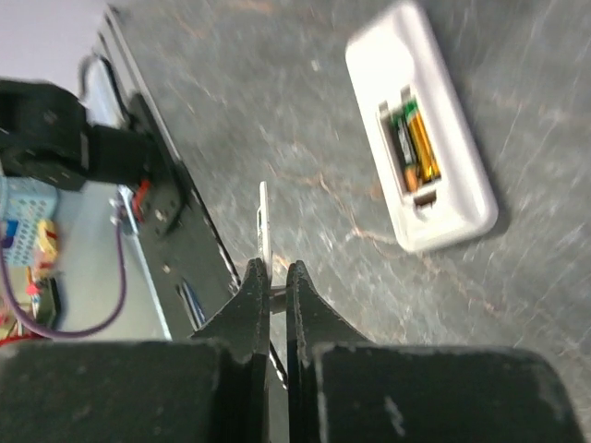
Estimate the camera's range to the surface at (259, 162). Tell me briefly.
In camera coordinates, the surface at (259, 162) has a depth of 31.6 centimeters.
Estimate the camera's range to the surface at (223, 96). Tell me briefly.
In camera coordinates, the surface at (223, 96) has a depth of 35.8 centimeters.
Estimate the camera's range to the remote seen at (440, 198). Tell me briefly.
In camera coordinates, the remote seen at (440, 198) has a depth of 18.6 centimeters.
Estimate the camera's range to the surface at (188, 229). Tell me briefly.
In camera coordinates, the surface at (188, 229) has a depth of 38.1 centimeters.
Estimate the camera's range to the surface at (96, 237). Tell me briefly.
In camera coordinates, the surface at (96, 237) has a depth of 55.7 centimeters.
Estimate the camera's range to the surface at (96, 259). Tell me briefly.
In camera coordinates, the surface at (96, 259) has a depth of 55.1 centimeters.
